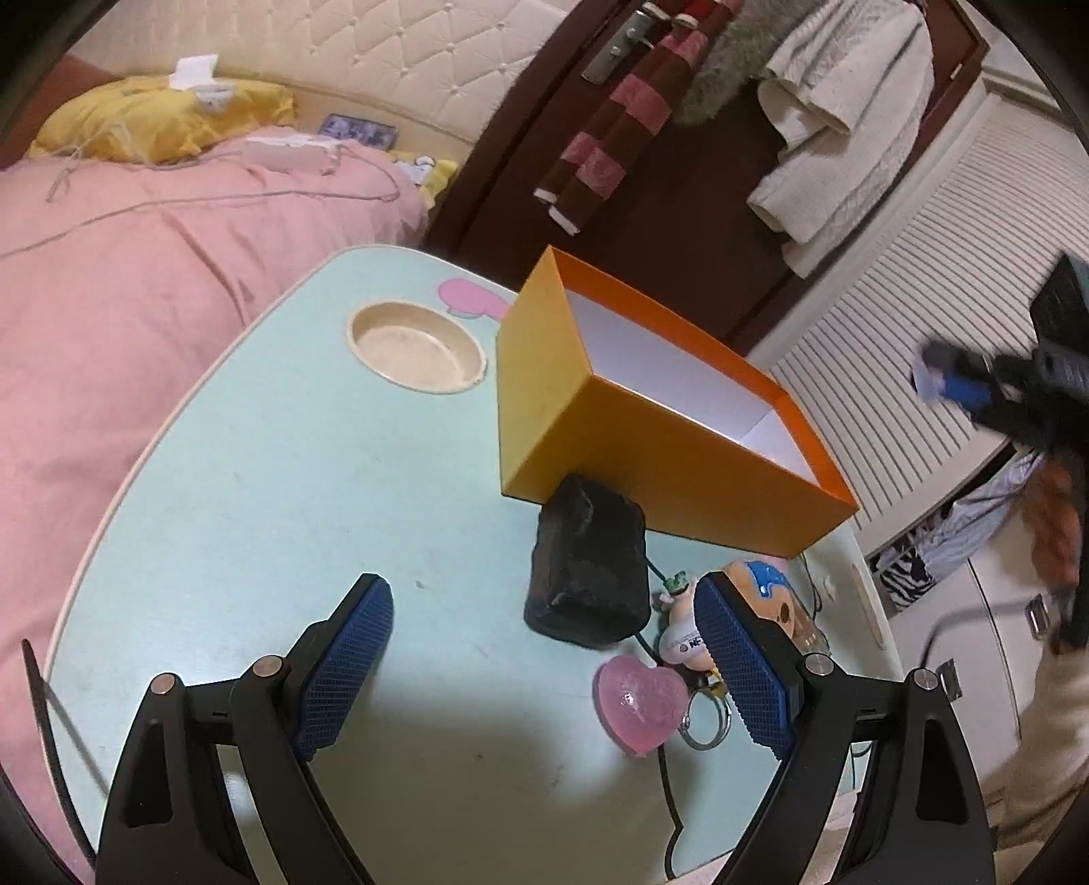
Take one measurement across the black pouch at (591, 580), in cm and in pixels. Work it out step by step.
True span ~ 6.1 cm
Edges: (582, 645), (605, 486)
Apparent span = sqrt((605 - 582)**2 + (645 - 486)**2) = 161 px
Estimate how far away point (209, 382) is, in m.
0.125
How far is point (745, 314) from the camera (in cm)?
86.8
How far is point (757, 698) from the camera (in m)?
0.067
